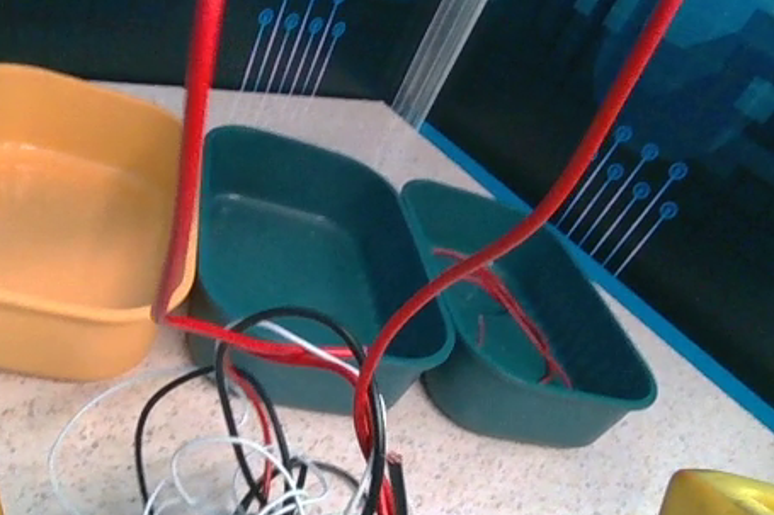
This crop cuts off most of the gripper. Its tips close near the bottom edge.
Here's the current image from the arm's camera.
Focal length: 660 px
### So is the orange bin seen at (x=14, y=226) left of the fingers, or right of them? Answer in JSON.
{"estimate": "left"}

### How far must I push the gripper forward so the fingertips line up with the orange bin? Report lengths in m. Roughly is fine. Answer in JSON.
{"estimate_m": 0.32}

